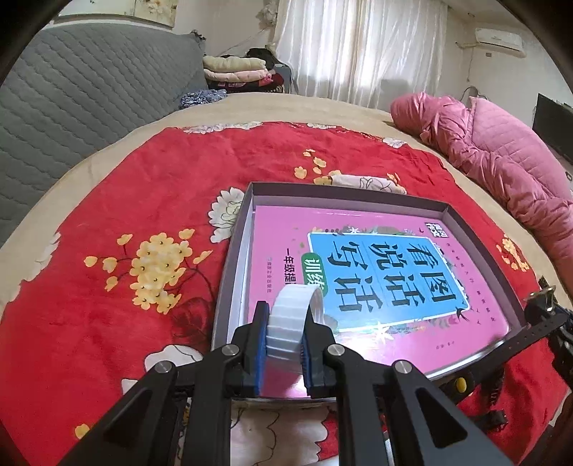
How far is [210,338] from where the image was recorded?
5.58 inches

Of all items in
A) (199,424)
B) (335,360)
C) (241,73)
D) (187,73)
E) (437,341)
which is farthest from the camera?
(241,73)

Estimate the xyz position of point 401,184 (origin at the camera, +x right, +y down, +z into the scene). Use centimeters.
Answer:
(22.5, -12.6, 36.3)

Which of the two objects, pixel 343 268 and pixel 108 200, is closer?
pixel 343 268

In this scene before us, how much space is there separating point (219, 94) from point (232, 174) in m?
1.204

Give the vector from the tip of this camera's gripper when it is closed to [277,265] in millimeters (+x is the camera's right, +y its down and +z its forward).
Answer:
(-6, -22, 68)

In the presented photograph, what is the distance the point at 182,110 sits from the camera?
31.42 inches

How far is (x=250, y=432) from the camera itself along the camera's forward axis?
101mm

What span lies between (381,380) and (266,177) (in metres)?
0.291

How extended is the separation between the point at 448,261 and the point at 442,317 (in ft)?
0.302

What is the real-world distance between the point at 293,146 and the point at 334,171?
103 millimetres

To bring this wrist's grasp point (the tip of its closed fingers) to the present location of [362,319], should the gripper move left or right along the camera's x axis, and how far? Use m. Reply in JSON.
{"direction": "right", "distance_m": 0.063}

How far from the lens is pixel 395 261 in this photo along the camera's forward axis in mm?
210

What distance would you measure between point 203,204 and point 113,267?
0.130 metres

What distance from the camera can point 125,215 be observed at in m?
0.223

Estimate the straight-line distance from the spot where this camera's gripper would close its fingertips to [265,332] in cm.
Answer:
3.5

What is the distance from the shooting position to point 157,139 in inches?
16.90

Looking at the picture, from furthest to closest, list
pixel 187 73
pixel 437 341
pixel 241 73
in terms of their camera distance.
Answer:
pixel 241 73 > pixel 187 73 > pixel 437 341

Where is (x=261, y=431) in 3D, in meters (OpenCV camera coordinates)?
(-0.014, 0.113, 0.103)

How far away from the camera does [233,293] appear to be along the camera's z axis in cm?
15.9

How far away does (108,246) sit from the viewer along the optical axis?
0.596ft

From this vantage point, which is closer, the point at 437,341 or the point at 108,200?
the point at 437,341

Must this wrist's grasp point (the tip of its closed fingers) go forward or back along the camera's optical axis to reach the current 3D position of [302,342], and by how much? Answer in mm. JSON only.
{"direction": "back", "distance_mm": 38}

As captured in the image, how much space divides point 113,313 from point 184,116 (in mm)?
837

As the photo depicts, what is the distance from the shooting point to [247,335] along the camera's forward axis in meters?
0.089

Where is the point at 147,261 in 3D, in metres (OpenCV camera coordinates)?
(-0.134, 0.011, 0.186)

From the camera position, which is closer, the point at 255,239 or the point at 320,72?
the point at 255,239
